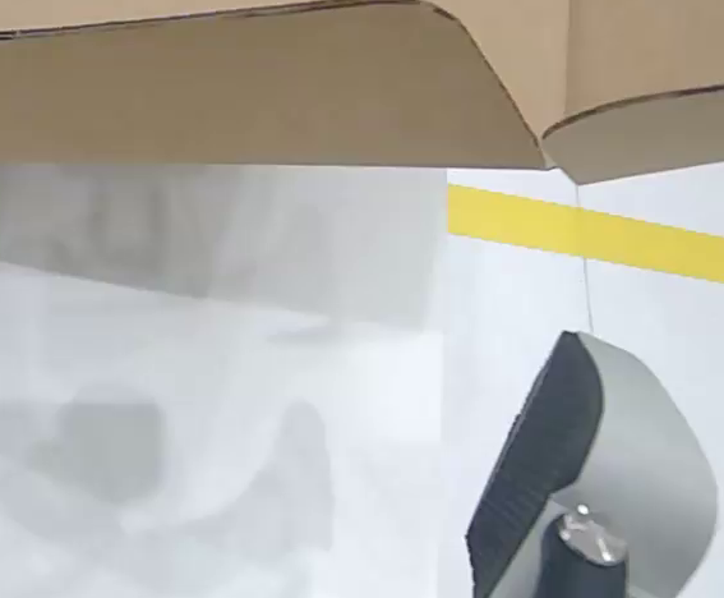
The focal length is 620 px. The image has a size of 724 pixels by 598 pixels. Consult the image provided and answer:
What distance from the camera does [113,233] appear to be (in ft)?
0.849

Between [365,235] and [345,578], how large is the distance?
150 millimetres

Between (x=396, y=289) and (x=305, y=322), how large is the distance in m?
0.048

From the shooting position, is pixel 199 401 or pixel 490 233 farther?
pixel 490 233

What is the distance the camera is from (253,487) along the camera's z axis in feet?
0.783

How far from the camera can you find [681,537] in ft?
0.280

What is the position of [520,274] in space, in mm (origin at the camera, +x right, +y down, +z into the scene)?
(148, -18, 636)

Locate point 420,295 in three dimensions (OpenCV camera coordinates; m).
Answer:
(0.024, 0.002, 0.294)

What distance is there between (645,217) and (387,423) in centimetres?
56.8

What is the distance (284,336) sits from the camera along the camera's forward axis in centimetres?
26.6

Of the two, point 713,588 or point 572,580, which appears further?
point 713,588

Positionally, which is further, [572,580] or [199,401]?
[199,401]

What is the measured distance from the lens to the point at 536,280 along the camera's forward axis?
2.095ft

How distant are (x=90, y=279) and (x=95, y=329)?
0.023 metres

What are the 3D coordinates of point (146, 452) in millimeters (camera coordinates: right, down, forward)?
(-86, 63, 230)

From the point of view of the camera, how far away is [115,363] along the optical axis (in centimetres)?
23.9

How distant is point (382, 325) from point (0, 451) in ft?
0.546

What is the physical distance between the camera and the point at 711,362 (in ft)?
2.287

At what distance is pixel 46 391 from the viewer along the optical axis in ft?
0.741

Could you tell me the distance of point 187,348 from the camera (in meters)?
0.251

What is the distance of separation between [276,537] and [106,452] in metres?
0.074

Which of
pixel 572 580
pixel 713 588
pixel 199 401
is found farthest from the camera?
pixel 713 588

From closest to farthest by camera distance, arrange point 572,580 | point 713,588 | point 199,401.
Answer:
point 572,580, point 199,401, point 713,588
